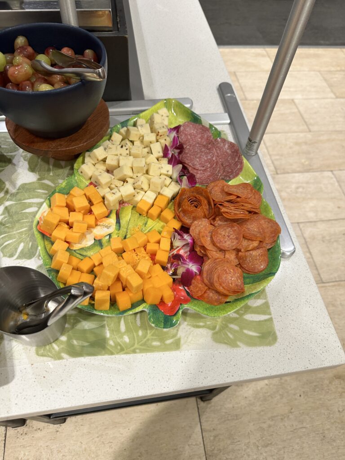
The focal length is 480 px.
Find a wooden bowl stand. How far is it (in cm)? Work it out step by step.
Position in the image: (63, 143)
Edges: (17, 145), (108, 128)
Size in the image = √((108 − 17)² + (145 − 128)²) = 93 px
Physical size ≈ 17.0 cm
Distance = focal length × physical size / size in the image = 480 × 17.0 / 93 = 87.7 cm
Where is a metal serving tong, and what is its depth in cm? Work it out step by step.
Position in the image: (71, 72)
Edges: (31, 61), (106, 72)
Size in the image = √((106 − 31)² + (72 − 61)²) = 76 px
Physical size ≈ 12.1 cm
Distance = focal length × physical size / size in the image = 480 × 12.1 / 76 = 76.4 cm
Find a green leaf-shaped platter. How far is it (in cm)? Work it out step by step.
Position in the image: (148, 224)
Edges: (74, 170), (254, 294)
Size in the image = √((254 − 74)² + (294 − 170)²) = 219 px
Physical size ≈ 37.6 cm
Distance = focal length × physical size / size in the image = 480 × 37.6 / 219 = 82.4 cm
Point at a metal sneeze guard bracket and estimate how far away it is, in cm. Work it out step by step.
Position in the image: (254, 161)
Edges: (223, 83), (291, 254)
Size in the image = √((291 − 223)² + (254 − 83)²) = 184 px
Physical size ≈ 39.0 cm
Distance = focal length × physical size / size in the image = 480 × 39.0 / 184 = 101.7 cm
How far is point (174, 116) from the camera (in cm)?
98.9
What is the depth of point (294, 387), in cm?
124.3
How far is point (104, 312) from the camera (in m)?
0.74
